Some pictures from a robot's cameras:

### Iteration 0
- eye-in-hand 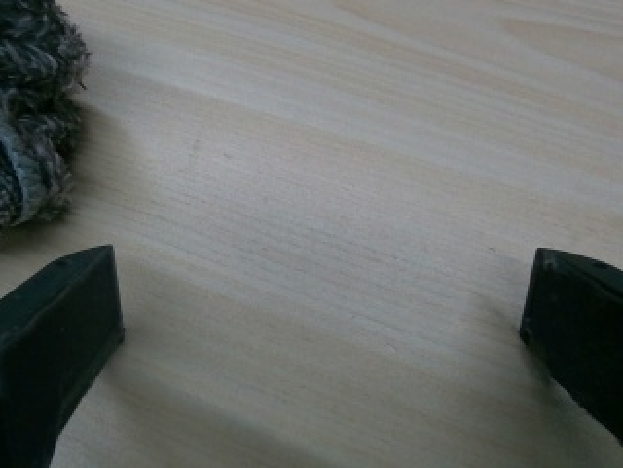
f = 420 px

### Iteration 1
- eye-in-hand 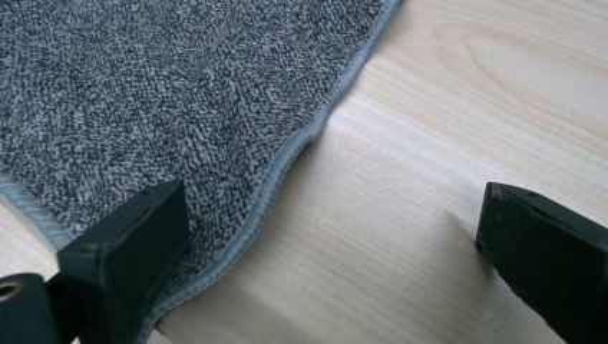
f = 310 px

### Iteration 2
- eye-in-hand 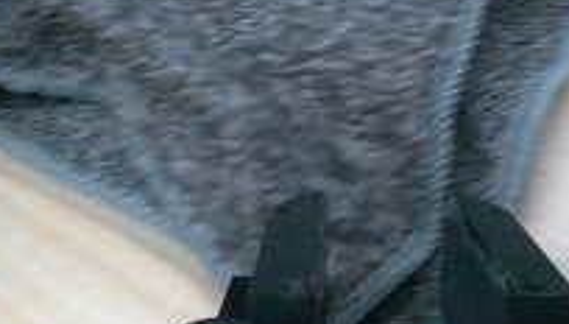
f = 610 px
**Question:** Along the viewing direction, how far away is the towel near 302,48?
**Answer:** roughly 146 mm

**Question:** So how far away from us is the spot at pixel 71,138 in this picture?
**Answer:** roughly 160 mm

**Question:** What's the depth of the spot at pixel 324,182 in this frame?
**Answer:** roughly 119 mm

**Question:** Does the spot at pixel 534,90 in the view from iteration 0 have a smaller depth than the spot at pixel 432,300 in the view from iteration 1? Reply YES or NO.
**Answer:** NO

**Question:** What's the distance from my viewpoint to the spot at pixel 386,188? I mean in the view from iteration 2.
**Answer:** roughly 112 mm

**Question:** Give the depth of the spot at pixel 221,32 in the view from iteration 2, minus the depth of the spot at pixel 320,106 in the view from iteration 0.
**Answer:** 30 mm

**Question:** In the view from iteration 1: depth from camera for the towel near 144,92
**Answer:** roughly 104 mm

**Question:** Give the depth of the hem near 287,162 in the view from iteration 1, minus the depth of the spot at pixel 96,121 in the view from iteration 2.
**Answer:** -63 mm

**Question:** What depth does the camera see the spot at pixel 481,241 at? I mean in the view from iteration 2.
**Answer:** roughly 79 mm

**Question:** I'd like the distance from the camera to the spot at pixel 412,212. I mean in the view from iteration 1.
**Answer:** roughly 103 mm

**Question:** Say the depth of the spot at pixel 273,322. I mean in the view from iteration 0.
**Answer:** roughly 101 mm

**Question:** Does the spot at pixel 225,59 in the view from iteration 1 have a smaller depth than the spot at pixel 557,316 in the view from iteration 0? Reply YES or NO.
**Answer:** NO

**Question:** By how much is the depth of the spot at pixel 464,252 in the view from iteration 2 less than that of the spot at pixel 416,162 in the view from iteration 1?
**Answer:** 28 mm

